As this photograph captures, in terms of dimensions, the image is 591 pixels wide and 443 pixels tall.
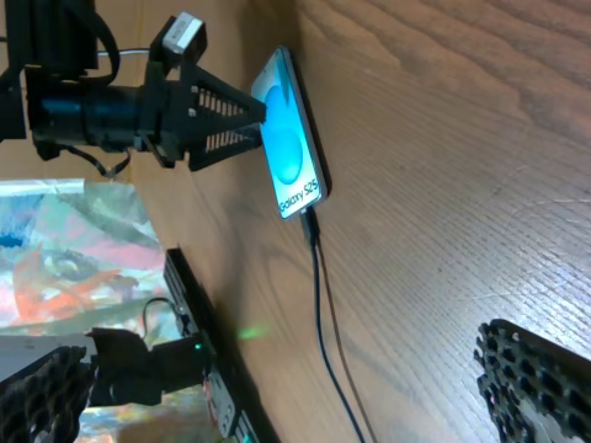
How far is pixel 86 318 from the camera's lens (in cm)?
110.6

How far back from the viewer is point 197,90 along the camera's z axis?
0.319 metres

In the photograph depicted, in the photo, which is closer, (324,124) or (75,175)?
(324,124)

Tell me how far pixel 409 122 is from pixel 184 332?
43.7cm

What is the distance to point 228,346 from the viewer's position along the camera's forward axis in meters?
0.509

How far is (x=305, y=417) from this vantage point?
14.65 inches

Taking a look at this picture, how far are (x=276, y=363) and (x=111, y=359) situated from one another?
0.185 meters

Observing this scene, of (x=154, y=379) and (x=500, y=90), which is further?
(x=154, y=379)

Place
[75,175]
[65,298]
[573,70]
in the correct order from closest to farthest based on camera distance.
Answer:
[573,70] → [75,175] → [65,298]

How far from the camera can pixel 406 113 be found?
0.832 ft

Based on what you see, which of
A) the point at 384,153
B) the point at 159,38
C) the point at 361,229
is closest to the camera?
the point at 384,153

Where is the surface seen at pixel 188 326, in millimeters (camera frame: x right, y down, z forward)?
(-148, 146, 545)

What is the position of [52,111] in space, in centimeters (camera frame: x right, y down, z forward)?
(-20.3, -9.2, 31.7)

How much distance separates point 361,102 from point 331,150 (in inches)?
1.77

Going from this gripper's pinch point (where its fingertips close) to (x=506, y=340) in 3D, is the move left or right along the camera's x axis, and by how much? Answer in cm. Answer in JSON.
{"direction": "right", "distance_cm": 5.0}

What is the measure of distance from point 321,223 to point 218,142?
13.5 centimetres

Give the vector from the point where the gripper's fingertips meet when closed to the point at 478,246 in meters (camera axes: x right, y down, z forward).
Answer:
(0.105, -0.021, 0.127)

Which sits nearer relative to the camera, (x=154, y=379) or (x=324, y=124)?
(x=324, y=124)

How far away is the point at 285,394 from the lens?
401 millimetres

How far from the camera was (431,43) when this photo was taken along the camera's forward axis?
0.774 feet

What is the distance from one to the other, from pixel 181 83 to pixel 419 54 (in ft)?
0.590

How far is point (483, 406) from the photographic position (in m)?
0.087

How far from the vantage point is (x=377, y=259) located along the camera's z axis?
0.283 meters

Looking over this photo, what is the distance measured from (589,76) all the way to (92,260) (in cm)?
108.0

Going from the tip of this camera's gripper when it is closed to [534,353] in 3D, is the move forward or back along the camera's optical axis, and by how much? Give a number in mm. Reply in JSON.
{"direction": "back", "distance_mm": 18}

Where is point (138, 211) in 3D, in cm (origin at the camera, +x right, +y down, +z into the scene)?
(-40.6, -2.7, 100.3)

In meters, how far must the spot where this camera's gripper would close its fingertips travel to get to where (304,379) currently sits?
0.297
